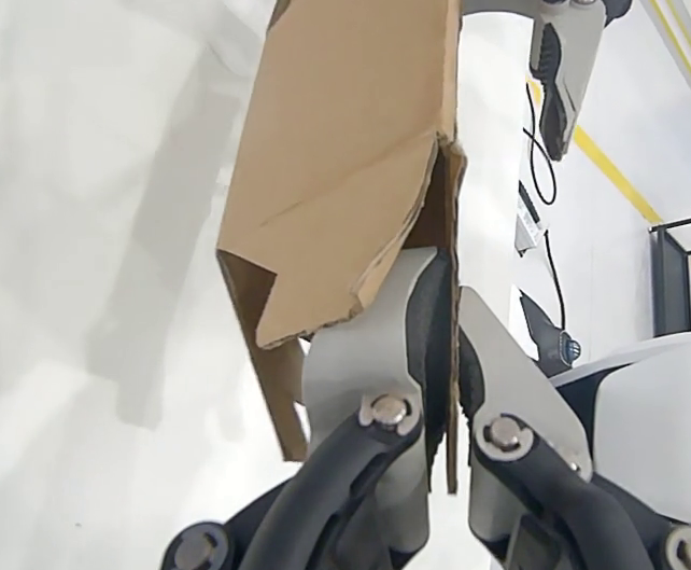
Which is nearer in depth, the spot at pixel (174, 155) or the spot at pixel (112, 432)?
A. the spot at pixel (174, 155)
B. the spot at pixel (112, 432)
-> B
quick q: the spot at pixel (626, 192) under 3000 mm from the cam?
A. Yes
B. No
-> A
What depth does the camera see the spot at pixel (125, 323) at?
A. 135 mm
B. 244 mm
-> B
Kindly provide the distance between the spot at pixel (196, 384) and the spot at pixel (174, 155).
A. 69 mm
B. 111 mm
-> B
Which of the spot at pixel (196, 384) or the spot at pixel (609, 96) is the shorter distance from the camera?
A. the spot at pixel (196, 384)
B. the spot at pixel (609, 96)
-> A
Check whether the distance from the camera to the spot at pixel (14, 384) is below 140 mm.
A. No
B. Yes
-> A
